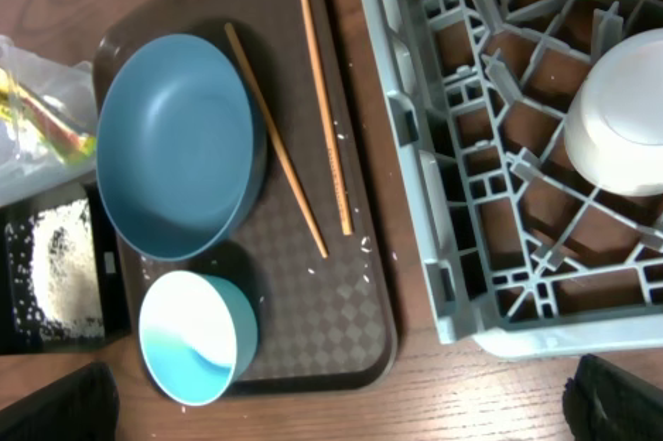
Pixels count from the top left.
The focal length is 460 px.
On which side should I place a label so it sits over the white cup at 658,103, right or left?
a) right b) left
a)

Moving the white cup the greatest distance sideways to touch a side border, which border, left or right, would it touch?
a) left b) right
a)

To spot the blue plate at 180,129 near the beginning of an edge-to-edge sweep of the photo, should the sweep begin at the right or left edge?
a) right b) left
b)

